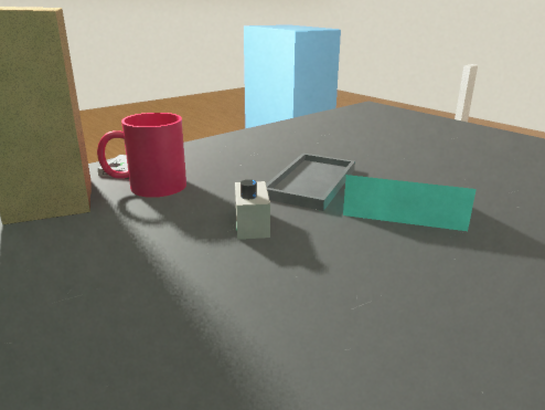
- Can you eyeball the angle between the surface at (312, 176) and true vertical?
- 90 degrees
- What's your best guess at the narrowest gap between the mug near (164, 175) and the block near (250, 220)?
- 4 inches
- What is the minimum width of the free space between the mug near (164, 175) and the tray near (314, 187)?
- 5 inches
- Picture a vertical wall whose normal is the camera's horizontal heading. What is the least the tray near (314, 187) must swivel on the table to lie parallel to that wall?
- 65 degrees
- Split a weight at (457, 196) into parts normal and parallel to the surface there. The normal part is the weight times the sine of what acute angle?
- 0 degrees
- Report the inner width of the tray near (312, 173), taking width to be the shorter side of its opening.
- 3 inches
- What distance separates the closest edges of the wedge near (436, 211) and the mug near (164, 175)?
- 9 inches
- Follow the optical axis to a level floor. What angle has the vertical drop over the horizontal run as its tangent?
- 26 degrees
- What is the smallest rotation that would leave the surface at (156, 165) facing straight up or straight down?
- 90 degrees
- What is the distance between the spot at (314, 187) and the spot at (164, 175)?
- 9 inches
